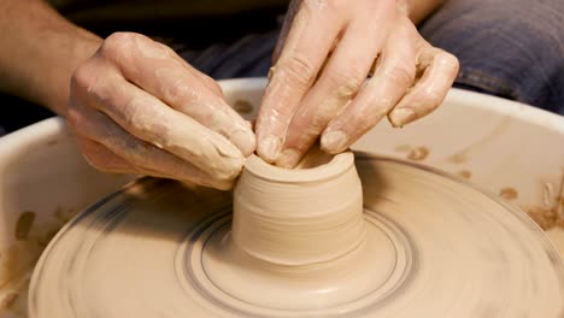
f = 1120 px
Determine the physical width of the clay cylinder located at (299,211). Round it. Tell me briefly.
Somewhere near 3 inches.

